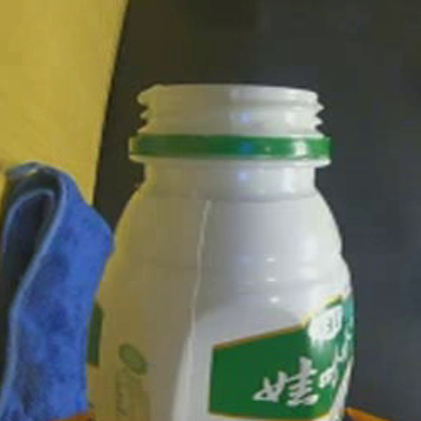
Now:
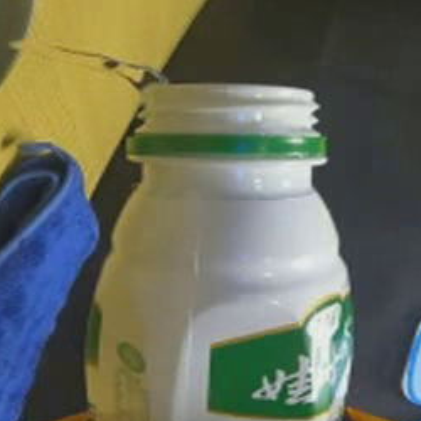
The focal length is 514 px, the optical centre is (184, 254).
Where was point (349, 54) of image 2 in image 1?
[285, 9]
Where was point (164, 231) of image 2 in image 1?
moved
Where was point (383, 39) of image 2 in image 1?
out of view
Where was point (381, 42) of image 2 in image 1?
out of view
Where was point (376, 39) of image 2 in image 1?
out of view
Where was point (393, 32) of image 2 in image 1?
out of view
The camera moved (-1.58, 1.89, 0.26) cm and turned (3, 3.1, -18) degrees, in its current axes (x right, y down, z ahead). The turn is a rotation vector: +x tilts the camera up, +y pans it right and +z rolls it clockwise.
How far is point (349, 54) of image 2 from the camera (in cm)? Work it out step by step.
Same point in image 1: (285, 9)
Lens distortion: too large to triangulate
Depth by eye: about 52.1 cm
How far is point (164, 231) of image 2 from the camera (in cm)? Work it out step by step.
Same point in image 1: it moved, so can't triangulate
Depth by eye: about 9.7 cm
